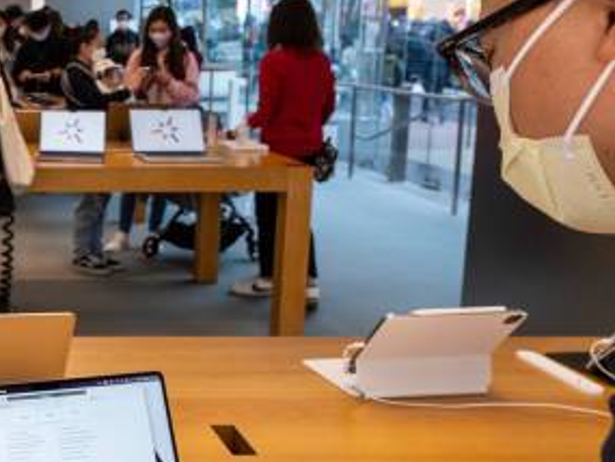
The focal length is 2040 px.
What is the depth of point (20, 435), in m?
2.229
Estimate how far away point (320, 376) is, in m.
2.849
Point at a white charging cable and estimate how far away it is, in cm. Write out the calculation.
Pixel: (488, 406)
Opposite edges: (361, 398), (609, 413)
Apparent size = sqrt((609 - 361)^2 + (413 - 398)^2) = 248 px
True size ≈ 33.4 cm
Distance = focal length * true size / apparent size = 2040 * 33.4 / 248 = 274.7 cm
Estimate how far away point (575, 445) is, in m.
2.622
